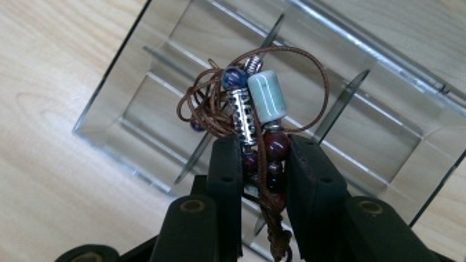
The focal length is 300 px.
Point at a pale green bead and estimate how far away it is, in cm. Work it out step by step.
Pixel: (266, 95)
Edges: (260, 72), (274, 121)
Apparent size = sqrt((274 - 260)^2 + (121 - 72)^2) = 51 px
True size: about 1.6 cm
Distance from the camera = focal length * true size / apparent size = 300 * 1.6 / 51 = 9.4 cm
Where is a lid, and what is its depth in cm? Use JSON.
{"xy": [430, 40], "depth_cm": 19.2}
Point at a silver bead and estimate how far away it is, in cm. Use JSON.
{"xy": [243, 115], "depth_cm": 10.0}
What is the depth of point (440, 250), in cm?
20.3
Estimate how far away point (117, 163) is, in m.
0.212
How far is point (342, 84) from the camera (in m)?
0.195
